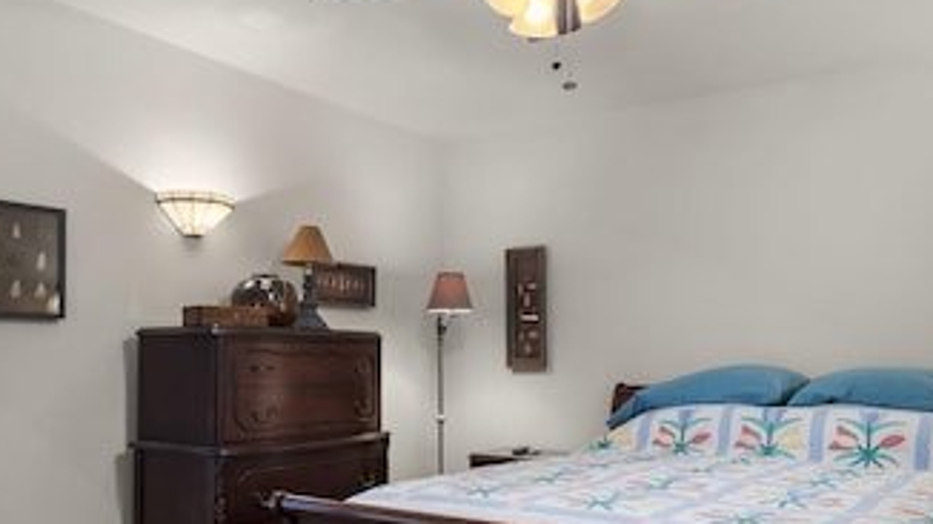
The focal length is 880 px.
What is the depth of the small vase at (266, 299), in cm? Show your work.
Opposite edges: (233, 287), (295, 322)
Physical size ~ 29.0 cm
Size in the image = sqrt((295 - 233)**2 + (322 - 287)**2) = 71 px
Distance = focal length * physical size / size in the image = 880 * 29.0 / 71 = 359.4 cm
